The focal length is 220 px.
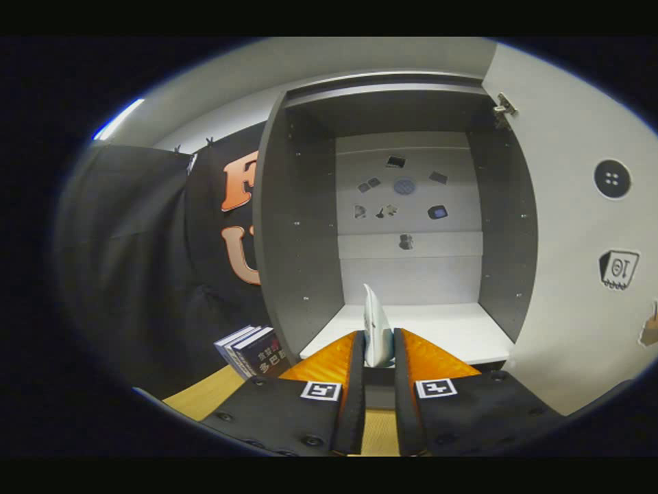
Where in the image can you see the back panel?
(406,199)

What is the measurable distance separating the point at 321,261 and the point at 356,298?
178mm

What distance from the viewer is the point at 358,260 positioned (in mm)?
579

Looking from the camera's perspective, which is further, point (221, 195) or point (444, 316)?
point (221, 195)

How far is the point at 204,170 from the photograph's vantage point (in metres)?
1.10

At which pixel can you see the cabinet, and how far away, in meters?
(290, 226), 0.393 meters

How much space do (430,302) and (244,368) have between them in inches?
23.64

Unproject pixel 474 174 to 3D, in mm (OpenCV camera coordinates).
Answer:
(354, -218, 452)

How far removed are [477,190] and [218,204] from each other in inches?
43.25

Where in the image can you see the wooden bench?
(204, 394)

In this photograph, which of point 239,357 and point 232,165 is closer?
point 239,357

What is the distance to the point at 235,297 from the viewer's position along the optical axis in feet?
3.34

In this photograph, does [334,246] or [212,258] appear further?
[212,258]

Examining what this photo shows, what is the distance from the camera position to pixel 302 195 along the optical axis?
0.43m

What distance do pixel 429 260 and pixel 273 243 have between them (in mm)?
377

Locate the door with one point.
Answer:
[571,226]

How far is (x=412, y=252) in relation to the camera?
0.53 metres

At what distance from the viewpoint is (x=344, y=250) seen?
59.0cm

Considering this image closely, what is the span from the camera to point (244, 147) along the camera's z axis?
99.3 centimetres

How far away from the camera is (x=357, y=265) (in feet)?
1.91

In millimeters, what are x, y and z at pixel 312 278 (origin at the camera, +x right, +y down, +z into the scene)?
(-34, 74, 458)
